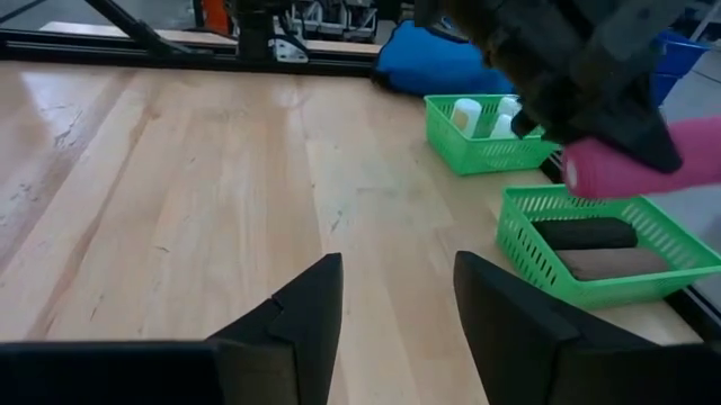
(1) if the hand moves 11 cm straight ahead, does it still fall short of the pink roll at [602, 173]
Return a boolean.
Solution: true
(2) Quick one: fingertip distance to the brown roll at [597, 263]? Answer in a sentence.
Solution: The brown roll at [597, 263] lies roughly 27.7 cm from the fingertips.
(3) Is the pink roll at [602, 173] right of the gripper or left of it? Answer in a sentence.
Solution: The side of the gripper that the pink roll at [602, 173] is on is the right.
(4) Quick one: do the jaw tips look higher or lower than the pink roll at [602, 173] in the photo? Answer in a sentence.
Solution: In the photo, the jaw tips appear lower than the pink roll at [602, 173].
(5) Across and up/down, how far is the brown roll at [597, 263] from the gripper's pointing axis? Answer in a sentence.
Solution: In the end effector's frame, pointing the fingers straight at the brown roll at [597, 263] calls for a shift of 19.0 cm right and 10.1 cm down.
